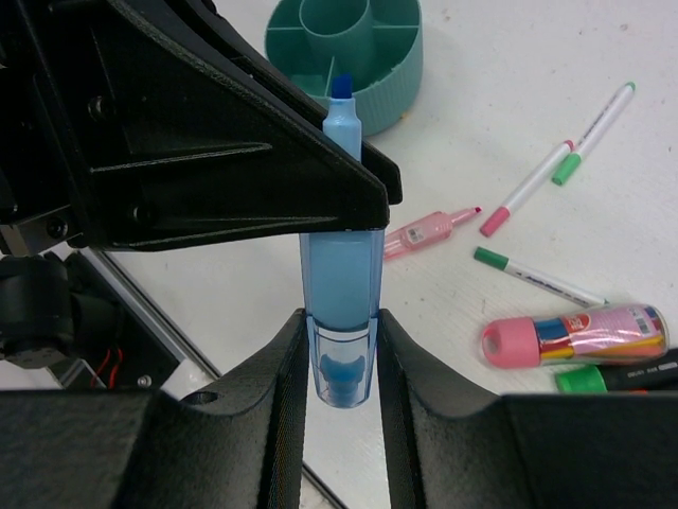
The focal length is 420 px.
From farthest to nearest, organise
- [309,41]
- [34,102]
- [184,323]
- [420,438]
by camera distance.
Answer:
[184,323], [309,41], [34,102], [420,438]

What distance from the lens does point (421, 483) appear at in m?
0.063

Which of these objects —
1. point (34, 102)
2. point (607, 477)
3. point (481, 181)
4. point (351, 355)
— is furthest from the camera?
point (481, 181)

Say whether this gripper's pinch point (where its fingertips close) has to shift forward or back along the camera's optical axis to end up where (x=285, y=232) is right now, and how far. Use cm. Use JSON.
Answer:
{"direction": "back", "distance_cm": 3.3}

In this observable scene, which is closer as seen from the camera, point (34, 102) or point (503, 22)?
point (34, 102)

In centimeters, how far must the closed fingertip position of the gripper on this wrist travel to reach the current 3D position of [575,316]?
26.4

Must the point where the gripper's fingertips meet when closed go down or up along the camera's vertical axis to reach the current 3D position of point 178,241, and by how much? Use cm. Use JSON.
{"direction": "up", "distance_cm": 2.4}

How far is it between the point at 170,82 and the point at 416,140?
0.366m

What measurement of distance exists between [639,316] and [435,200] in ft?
0.651

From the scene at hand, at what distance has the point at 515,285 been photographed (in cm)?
38.4

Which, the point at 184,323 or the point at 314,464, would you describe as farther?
the point at 184,323

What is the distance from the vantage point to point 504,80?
435mm

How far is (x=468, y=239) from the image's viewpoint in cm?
40.3

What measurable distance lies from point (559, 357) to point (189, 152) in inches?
12.78

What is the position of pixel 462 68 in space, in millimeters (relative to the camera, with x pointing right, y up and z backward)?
(125, 208, -448)

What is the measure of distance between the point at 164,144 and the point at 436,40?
439 mm

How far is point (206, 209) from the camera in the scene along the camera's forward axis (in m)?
0.118

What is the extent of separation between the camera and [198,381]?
417mm

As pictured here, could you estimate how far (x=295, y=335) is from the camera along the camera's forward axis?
0.116 m

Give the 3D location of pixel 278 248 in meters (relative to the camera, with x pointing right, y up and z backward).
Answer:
(-0.073, 0.013, -0.442)

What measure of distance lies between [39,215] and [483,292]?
13.83 inches

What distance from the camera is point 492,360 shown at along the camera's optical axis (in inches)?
13.62

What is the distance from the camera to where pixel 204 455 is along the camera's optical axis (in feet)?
0.157

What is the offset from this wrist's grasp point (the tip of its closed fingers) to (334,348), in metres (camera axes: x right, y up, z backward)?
(-0.003, -0.012, 0.008)

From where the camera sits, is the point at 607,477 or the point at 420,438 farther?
the point at 420,438

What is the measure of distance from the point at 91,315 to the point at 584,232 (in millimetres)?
479

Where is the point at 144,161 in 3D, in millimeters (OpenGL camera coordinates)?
(-54, 26, -110)
